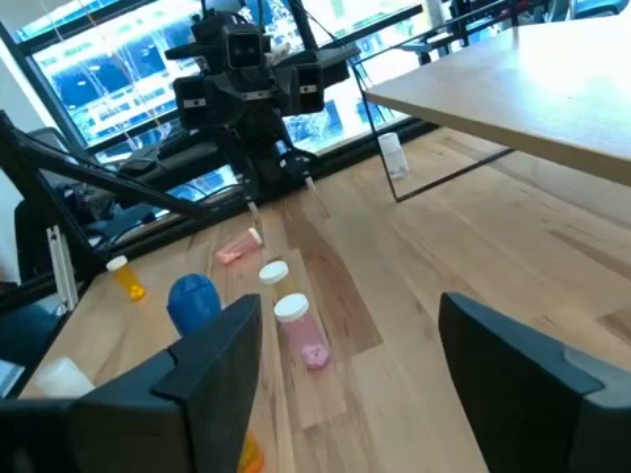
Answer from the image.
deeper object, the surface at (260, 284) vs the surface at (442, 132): The surface at (442, 132).
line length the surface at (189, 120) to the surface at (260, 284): 226 millimetres.
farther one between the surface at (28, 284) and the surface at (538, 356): The surface at (28, 284).
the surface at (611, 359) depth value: 258 millimetres.
